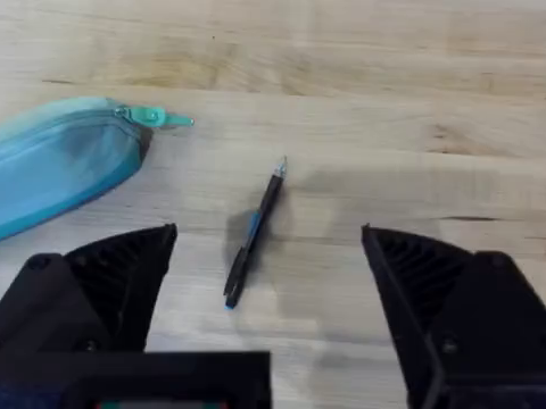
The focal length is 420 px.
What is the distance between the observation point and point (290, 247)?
15.22 inches

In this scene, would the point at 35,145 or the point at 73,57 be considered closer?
the point at 35,145

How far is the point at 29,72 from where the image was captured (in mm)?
397

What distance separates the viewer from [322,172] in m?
0.387

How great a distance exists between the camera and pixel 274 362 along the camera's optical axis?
0.386m

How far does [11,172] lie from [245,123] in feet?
0.642

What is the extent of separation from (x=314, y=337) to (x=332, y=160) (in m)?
0.164

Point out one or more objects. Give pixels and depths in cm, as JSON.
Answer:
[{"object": "bag", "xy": [16, 172], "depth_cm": 31.2}]

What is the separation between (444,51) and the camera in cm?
38.5

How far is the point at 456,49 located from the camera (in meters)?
0.385

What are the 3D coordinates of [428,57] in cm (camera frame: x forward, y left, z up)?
(38.6, -14.4, 13.7)

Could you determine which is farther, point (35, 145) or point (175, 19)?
point (175, 19)

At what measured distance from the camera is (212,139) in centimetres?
39.1

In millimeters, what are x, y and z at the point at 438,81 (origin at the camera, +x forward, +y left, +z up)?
(385, -152, 114)

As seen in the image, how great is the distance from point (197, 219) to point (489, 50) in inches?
12.30

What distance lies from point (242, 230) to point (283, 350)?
11.7 centimetres

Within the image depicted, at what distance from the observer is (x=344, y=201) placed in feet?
1.265
